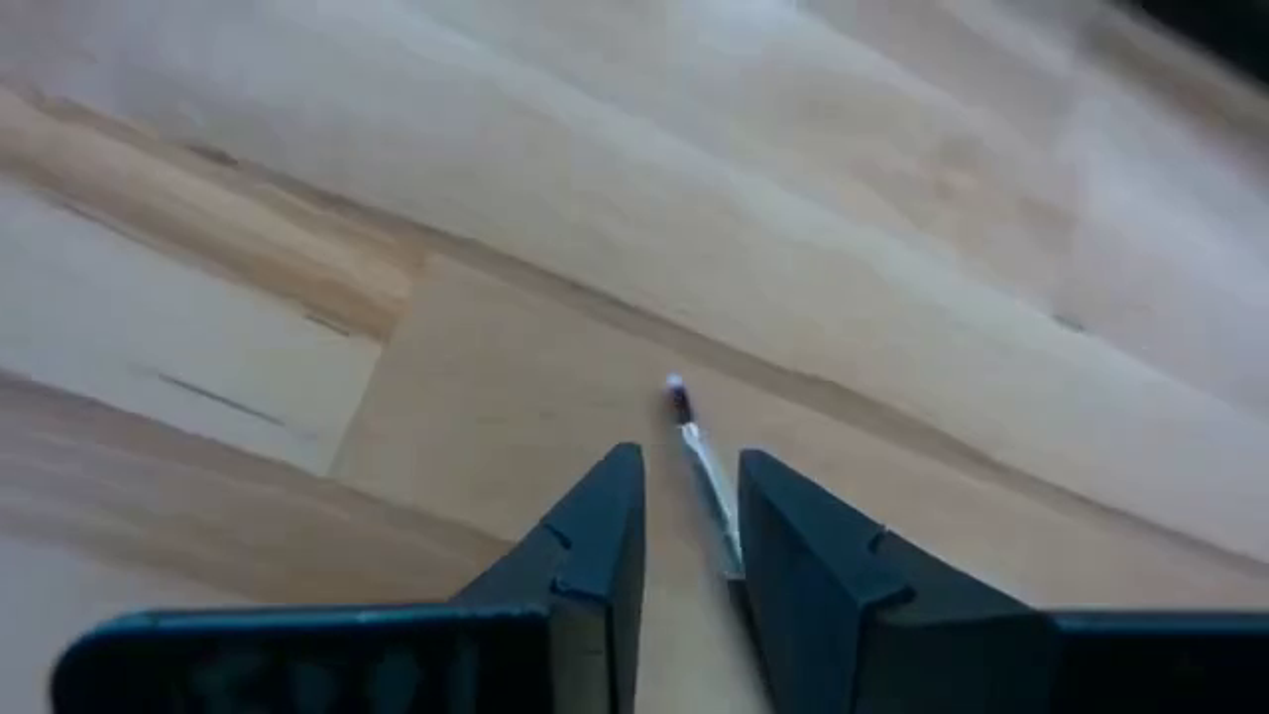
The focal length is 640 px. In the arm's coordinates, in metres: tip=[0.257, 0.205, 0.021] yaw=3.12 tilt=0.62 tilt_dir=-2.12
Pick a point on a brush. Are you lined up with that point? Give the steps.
Brush: pixel (698, 461)
Spot straight below the gripper: (676, 475)
Offset right in the picture ≈ 0.005 m
Offset up in the picture ≈ 0.003 m
Picture right, in the arm's axes = (cos(yaw), sin(yaw)) = (cos(3.12), sin(3.12)) = (-1.000, 0.022)
Picture up, in the arm's axes = (-sin(yaw), cos(yaw)) = (-0.022, -1.000)
Move = offset right · picture right + offset up · picture up = 0.005 · (-1.000, 0.022) + 0.003 · (-0.022, -1.000) = (-0.005, -0.003) m
New position = tip + move = (0.257, 0.205) + (-0.005, -0.003) = (0.252, 0.202) m
Distance to move = √((-0.005)² + (-0.003)²) = 0.006 m
Lined up (within 0.02 m)? 0.006 < 0.02, so yes
